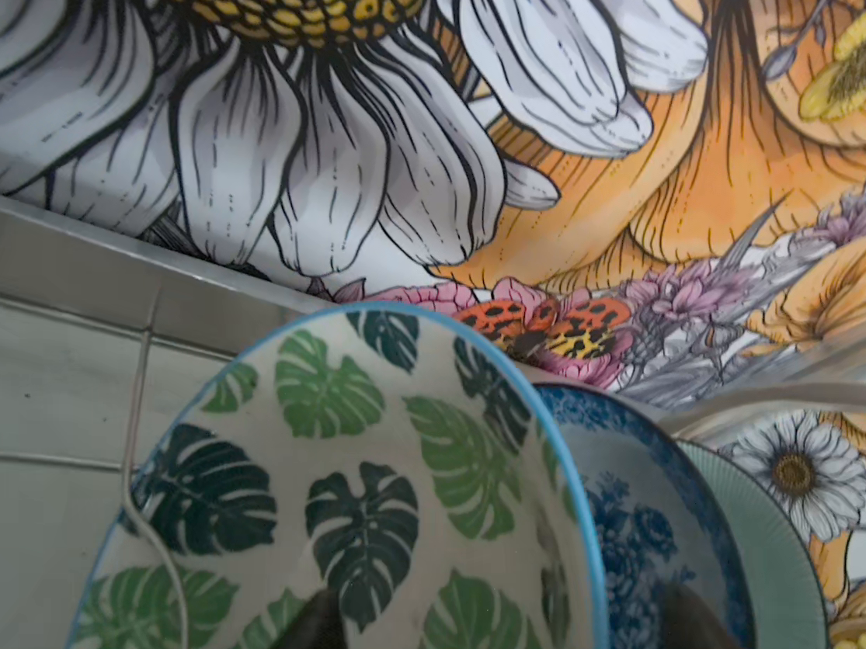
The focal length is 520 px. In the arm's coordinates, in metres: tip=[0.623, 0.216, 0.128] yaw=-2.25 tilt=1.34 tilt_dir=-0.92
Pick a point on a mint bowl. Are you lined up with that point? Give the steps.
Mint bowl: pixel (770, 554)
Spot straight below the gripper: (495, 619)
Error right in the image: about 0.131 m
Error up in the image: about 0.043 m
Image right, in the arm's axes = (cos(yaw), sin(yaw)) = (cos(-2.25), sin(-2.25)) = (-0.628, -0.778)
Image up, in the arm's axes = (-sin(yaw), cos(yaw)) = (0.778, -0.628)
Move = error right * image right + error up * image up = 0.131 * (-0.628, -0.778) + 0.043 * (0.778, -0.628) = (-0.049, -0.129) m
New position = tip + move = (0.623, 0.216) + (-0.049, -0.129) = (0.574, 0.087) m
Length of the move = sqrt((-0.049)^2 + (-0.129)^2) = 0.138 m
Lined up (within 0.02 m)? 0.138 >= 0.02, so no
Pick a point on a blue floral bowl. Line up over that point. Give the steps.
Blue floral bowl: pixel (650, 513)
Spot straight below the gripper: (495, 619)
Error right in the image: about 0.074 m
Error up in the image: about 0.044 m
Image right, in the arm's axes = (cos(yaw), sin(yaw)) = (cos(-2.25), sin(-2.25)) = (-0.628, -0.778)
Image up, in the arm's axes = (-sin(yaw), cos(yaw)) = (0.778, -0.628)
Move = error right * image right + error up * image up = 0.074 * (-0.628, -0.778) + 0.044 * (0.778, -0.628) = (-0.012, -0.085) m
New position = tip + move = (0.623, 0.216) + (-0.012, -0.085) = (0.611, 0.131) m
Length of the move = sqrt((-0.012)^2 + (-0.085)^2) = 0.086 m
Lined up before the move (within 0.02 m)? 0.086 >= 0.02, so no
